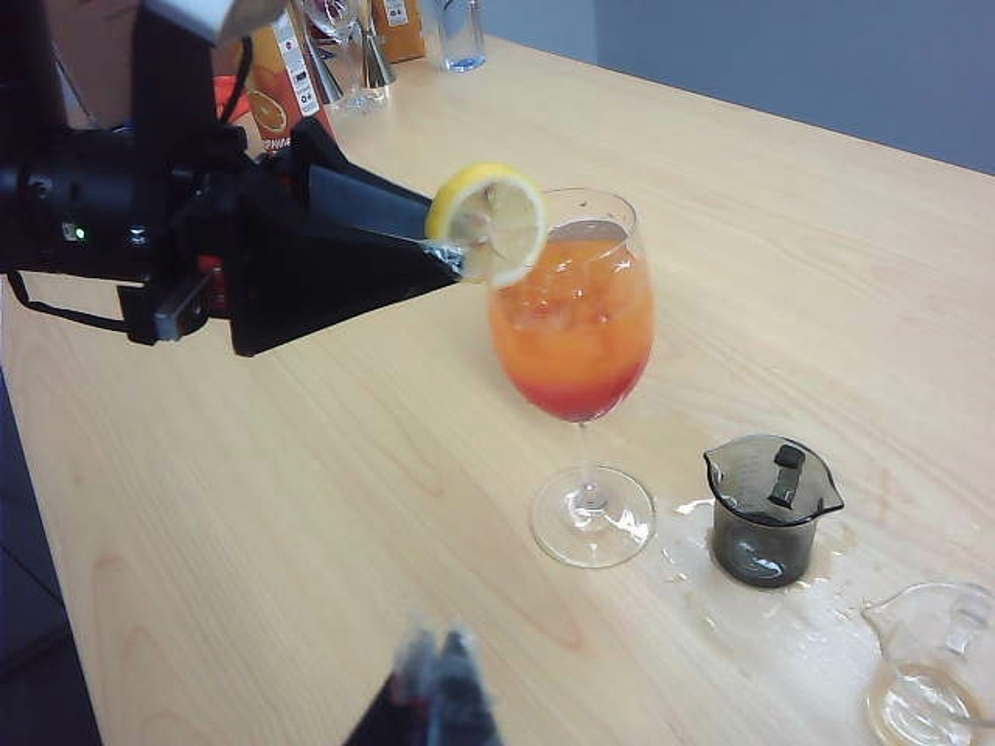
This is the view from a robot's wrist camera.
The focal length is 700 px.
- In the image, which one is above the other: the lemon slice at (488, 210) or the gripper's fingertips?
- the lemon slice at (488, 210)
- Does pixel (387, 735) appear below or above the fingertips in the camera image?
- below
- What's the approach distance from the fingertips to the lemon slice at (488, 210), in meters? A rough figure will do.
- 0.20 m
